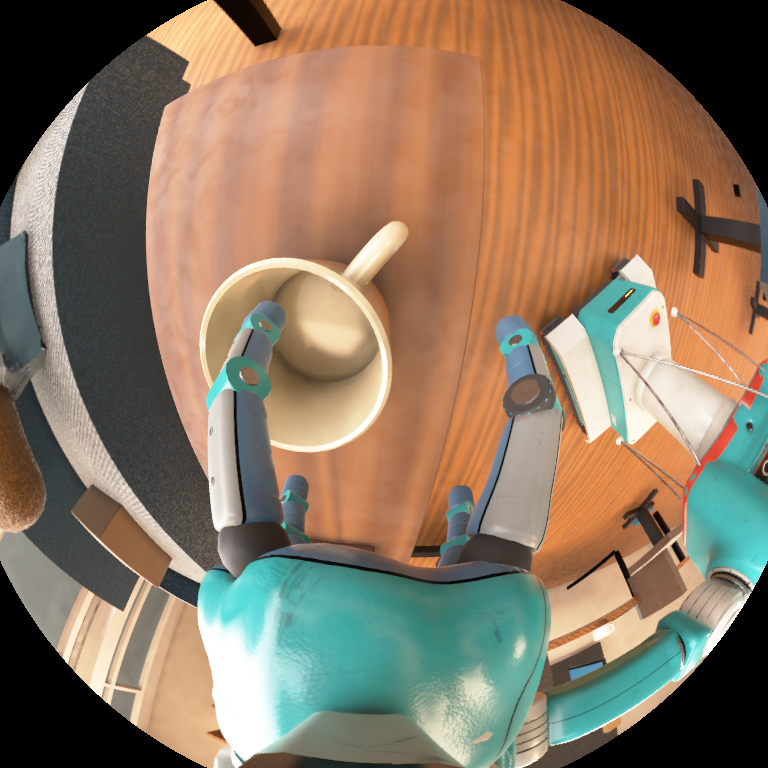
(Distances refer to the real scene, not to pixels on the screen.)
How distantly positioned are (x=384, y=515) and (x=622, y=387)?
64.2 centimetres

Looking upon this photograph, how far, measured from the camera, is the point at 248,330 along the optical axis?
2.93 inches

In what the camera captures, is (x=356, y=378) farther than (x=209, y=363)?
Yes

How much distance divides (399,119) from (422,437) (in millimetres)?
262

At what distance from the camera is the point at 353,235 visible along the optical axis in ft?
0.498

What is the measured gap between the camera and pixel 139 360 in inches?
14.18

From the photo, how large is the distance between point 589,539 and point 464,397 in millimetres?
1986

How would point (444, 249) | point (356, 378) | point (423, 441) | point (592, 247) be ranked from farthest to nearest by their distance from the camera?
1. point (592, 247)
2. point (423, 441)
3. point (356, 378)
4. point (444, 249)

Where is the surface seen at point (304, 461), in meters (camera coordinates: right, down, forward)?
(-0.082, 0.080, 0.247)

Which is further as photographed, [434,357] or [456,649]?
[434,357]

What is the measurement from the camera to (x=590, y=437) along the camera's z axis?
25.31 inches

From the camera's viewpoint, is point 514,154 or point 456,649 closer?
point 456,649

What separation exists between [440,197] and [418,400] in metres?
0.157

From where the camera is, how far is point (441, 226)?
0.147 meters

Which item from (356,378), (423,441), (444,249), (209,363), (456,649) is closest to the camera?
(456,649)

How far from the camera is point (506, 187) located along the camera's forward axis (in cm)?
45.5

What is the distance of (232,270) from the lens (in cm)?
16.1

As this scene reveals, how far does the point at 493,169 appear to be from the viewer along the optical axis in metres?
0.435

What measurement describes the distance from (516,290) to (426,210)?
0.561 metres

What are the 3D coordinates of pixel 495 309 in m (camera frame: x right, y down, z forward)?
(0.294, -0.197, 0.609)

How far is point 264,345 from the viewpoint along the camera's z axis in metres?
0.075

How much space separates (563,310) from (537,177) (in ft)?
1.274

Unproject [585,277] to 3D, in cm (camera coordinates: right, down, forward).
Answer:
(59.4, -31.4, 53.9)
